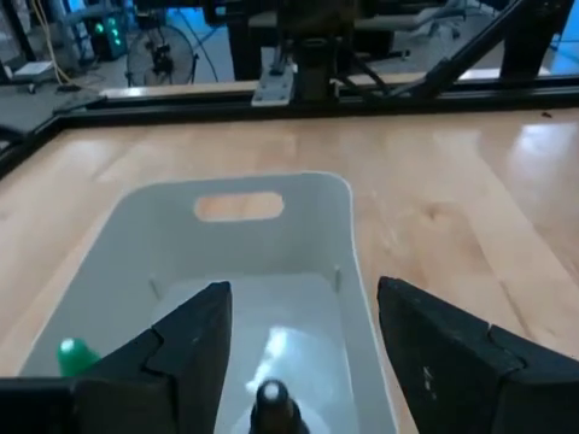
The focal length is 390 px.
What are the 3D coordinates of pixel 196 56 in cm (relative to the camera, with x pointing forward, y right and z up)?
(311.7, -76.0, 129.9)

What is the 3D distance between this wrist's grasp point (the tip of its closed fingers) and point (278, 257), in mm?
162

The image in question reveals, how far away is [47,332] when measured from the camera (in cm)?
15.3

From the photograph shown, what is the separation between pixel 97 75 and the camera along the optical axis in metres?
3.979

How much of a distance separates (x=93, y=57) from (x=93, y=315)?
5127 mm

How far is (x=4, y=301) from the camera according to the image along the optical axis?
0.276 m

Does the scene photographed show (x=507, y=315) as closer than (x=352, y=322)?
No

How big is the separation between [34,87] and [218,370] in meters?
4.680

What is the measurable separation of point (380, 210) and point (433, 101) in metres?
0.235

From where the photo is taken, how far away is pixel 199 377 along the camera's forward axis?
7.2cm

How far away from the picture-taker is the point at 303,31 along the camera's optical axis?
1.545 ft

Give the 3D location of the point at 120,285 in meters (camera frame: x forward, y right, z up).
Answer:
(0.216, -0.097, -0.039)

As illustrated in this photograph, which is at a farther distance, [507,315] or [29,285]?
[29,285]

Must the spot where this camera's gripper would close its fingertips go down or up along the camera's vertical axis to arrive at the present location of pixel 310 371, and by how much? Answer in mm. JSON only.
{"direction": "down", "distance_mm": 68}

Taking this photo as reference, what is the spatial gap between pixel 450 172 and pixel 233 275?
9.50 inches

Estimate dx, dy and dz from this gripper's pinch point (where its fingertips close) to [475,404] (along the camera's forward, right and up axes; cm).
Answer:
(-4.3, 2.8, -1.1)

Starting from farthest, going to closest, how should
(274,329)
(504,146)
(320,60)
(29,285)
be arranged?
1. (320,60)
2. (504,146)
3. (29,285)
4. (274,329)

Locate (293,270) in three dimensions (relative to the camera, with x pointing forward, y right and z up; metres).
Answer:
(0.277, 0.002, -0.038)

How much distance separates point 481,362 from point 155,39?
3.542 metres

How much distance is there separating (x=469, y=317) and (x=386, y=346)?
0.087 ft

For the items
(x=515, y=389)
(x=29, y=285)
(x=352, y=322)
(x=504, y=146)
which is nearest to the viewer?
(x=515, y=389)

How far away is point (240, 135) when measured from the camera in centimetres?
49.6

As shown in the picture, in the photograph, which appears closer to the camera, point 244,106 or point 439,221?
point 439,221

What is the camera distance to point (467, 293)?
264mm

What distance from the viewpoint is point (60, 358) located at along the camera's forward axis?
0.092m

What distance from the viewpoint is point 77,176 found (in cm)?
43.3

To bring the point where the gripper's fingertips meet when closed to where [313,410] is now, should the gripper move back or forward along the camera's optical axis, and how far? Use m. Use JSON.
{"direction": "forward", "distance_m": 0.093}
